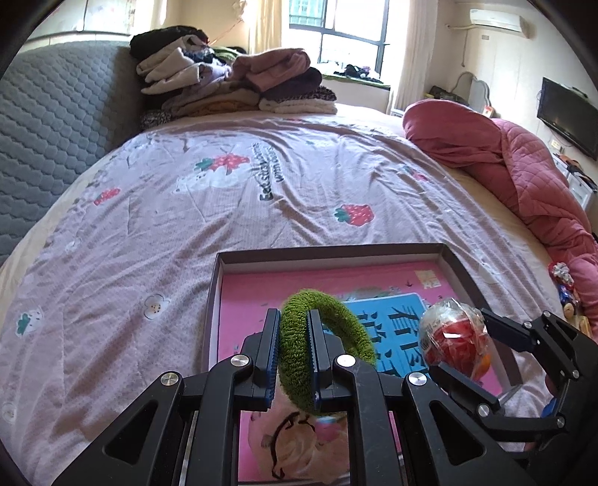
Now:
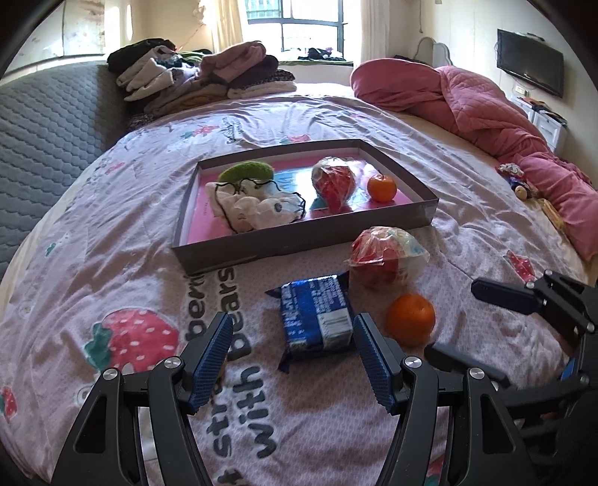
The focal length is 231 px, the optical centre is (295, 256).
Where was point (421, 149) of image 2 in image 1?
[492, 248]
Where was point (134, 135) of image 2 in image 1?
[143, 140]
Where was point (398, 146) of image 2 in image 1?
[472, 244]
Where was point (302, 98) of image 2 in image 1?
[350, 131]
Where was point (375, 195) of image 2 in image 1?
hidden
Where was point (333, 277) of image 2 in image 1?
out of view
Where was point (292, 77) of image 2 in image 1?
[333, 97]
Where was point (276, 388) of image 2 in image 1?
out of view
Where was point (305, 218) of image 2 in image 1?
hidden
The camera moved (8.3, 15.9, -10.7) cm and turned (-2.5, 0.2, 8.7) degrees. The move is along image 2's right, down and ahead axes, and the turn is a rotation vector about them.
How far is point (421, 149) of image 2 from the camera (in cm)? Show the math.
In image 1: (492, 248)
Lens distortion: too large to triangulate
Depth ≈ 43.4 cm
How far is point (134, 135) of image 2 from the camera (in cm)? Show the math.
In image 1: (143, 140)
Lens distortion: too large to triangulate
Depth ≈ 67.0 cm
